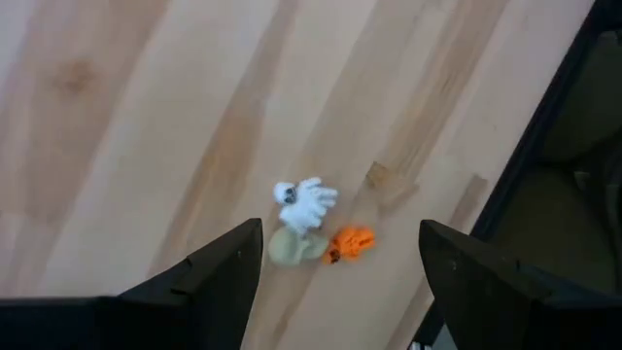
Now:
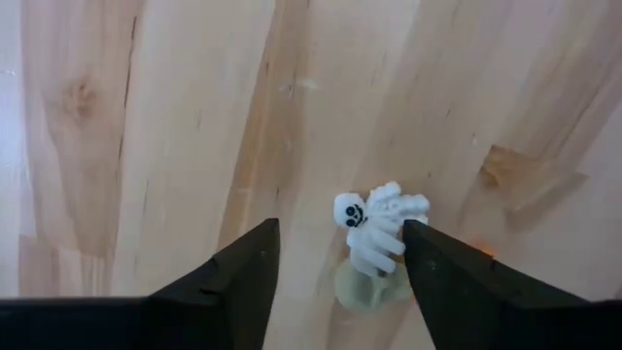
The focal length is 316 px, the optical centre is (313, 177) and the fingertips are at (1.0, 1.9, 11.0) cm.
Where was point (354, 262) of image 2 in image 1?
[286, 228]
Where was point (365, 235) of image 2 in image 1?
[296, 210]
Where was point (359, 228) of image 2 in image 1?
[292, 205]
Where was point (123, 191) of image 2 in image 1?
[95, 163]
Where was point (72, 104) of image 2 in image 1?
[64, 79]
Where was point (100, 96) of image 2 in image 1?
[98, 79]
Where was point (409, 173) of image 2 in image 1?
[324, 172]
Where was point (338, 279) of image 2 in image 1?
[272, 243]
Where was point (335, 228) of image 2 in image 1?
[272, 207]
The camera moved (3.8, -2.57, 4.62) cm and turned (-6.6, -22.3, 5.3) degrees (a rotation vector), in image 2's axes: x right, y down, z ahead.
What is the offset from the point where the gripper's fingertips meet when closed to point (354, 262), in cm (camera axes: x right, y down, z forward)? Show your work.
Same point in image 1: (286, 228)
Lens distortion: small
Corrected for the turn = (286, 228) rotated by (6.6, 22.3, -5.3) degrees = (415, 189)
Disparity in y = 189 - 262 = -73 px
Pixels from centre = 189 - 177 = 12 px
Depth = (focal length * move down - pixels from centre * move ahead) / disparity = (316 * (-2.57) - 12 * 4.62) / (-73) = (-812.12 - 55.44) / (-73) = -867.56 / (-73) = 11.9 cm
Right of the camera = (x - centre x) * depth / focal length = (354 - 313) * 11.9 / 316 = 1.5 cm
Down from the camera = (y - centre y) * depth / focal length = (262 - 177) * 11.9 / 316 = 3.2 cm
From the fingertips = (right, down, depth) - fingertips = (1.5, 3.2, 11.9) - (1.0, 1.9, 11.0) = (0.5, 1.3, 0.9) cm
Between the fingers? maybe
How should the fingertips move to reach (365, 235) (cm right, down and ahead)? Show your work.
Same point in image 1: (296, 210)
Lens distortion: small
Corrected for the turn = (296, 210) rotated by (6.6, 22.3, -5.3) degrees = (425, 169)
Disparity in y = 169 - 235 = -66 px
Pixels from centre = 169 - 177 = -8 px
Depth = (focal length * move down - pixels from centre * move ahead) / disparity = (316 * (-2.57) - (-8) * 4.62) / (-66) = (-812.12 - (-36.96)) / (-66) = -775.16 / (-66) = 11.7 cm
Right of the camera = (x - centre x) * depth / focal length = (365 - 313) * 11.7 / 316 = 1.9 cm
Down from the camera = (y - centre y) * depth / focal length = (235 - 177) * 11.7 / 316 = 2.1 cm
From the fingertips = (right, down, depth) - fingertips = (1.9, 2.1, 11.7) - (1.0, 1.9, 11.0) = (0.9, 0.2, 0.7) cm
Between the fingers? maybe
